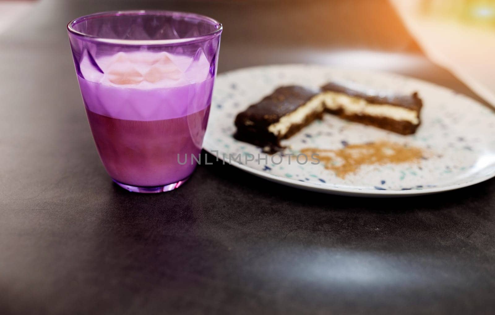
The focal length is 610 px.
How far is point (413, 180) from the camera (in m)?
0.378
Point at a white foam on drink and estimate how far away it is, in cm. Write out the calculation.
Position in the image: (146, 70)
Endpoints: (80, 70), (208, 70)
Size in the image = 208 − 80 = 128 px
Actual size ≈ 6.6 cm
Depth = focal length × actual size ÷ size in the image = 610 × 6.6 ÷ 128 = 31.5 cm
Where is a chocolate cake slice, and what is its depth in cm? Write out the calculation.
Position in the image: (373, 107)
Endpoints: (320, 94), (419, 117)
Size in the image = √((419 − 320)² + (117 − 94)²) = 102 px
Actual size ≈ 7.9 cm
Depth = focal length × actual size ÷ size in the image = 610 × 7.9 ÷ 102 = 47.2 cm
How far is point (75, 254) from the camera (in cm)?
30.9
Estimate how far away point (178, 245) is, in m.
0.317
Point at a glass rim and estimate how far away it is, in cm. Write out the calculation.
Position in the image: (145, 41)
Endpoints: (66, 27), (222, 27)
Size in the image = 222 − 66 = 156 px
Actual size ≈ 8.1 cm
Depth = focal length × actual size ÷ size in the image = 610 × 8.1 ÷ 156 = 31.7 cm
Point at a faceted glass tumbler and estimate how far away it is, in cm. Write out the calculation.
Position in the image: (146, 90)
Endpoints: (140, 10), (155, 191)
Size in the image = √((155 − 140)² + (191 − 10)²) = 182 px
Actual size ≈ 9.8 cm
Depth = focal length × actual size ÷ size in the image = 610 × 9.8 ÷ 182 = 32.8 cm
